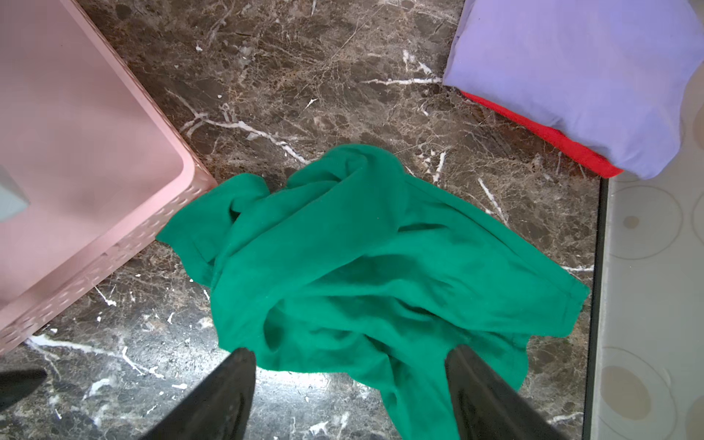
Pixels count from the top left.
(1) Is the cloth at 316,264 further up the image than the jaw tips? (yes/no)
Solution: Yes.
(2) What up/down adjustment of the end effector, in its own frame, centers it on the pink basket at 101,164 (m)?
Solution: The TCP, moving up or down in gripper coordinates to center on the pink basket at 101,164, needs to go 0.021 metres up.
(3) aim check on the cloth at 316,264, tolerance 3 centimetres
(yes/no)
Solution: no
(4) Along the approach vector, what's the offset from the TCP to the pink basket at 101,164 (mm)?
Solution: 187 millimetres from the fingertips.
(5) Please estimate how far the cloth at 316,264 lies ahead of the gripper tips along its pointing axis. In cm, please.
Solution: Around 11.0 centimetres to go.
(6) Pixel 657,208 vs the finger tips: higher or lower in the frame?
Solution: In the frame, pixel 657,208 appears higher than the finger tips.
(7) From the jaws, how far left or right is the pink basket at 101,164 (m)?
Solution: For the pink basket at 101,164: 0.261 metres to the left.
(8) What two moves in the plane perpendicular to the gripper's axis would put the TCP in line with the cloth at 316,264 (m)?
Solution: The alignment correction needed for the cloth at 316,264 in the end effector's frame is 0.031 metres to the left and 0.039 metres down.
